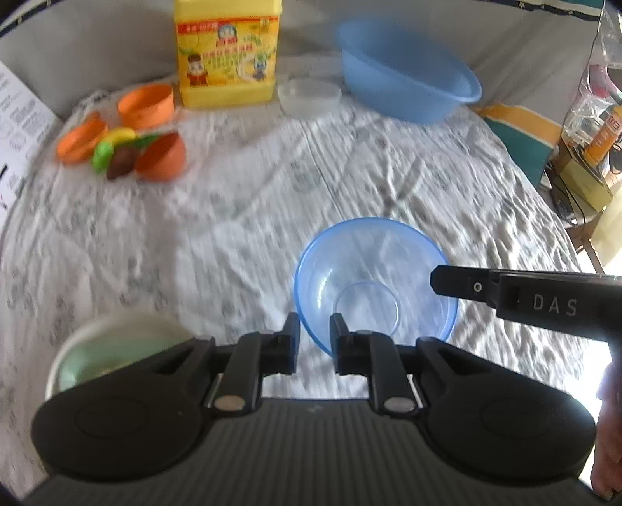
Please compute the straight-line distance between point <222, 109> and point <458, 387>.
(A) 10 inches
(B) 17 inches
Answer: (B)
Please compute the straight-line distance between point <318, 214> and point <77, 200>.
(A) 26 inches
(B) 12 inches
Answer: (B)
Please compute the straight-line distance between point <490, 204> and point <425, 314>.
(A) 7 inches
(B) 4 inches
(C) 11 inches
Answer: (C)
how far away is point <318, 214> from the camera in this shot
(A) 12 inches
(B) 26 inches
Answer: (A)
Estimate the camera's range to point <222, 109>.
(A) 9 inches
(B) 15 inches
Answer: (B)
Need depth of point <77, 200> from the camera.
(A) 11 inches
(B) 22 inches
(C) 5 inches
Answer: (A)
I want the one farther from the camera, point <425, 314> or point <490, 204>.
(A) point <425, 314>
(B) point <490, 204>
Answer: (B)
